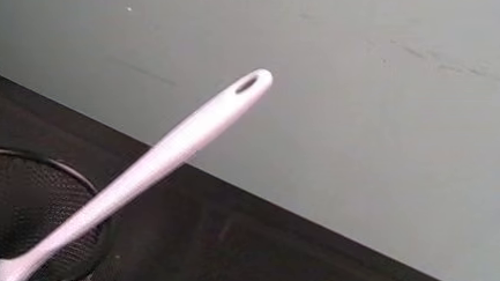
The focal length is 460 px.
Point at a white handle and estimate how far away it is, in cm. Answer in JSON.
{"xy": [228, 105], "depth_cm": 17.9}
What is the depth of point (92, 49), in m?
0.783
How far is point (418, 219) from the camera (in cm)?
71.2
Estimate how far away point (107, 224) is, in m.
0.188
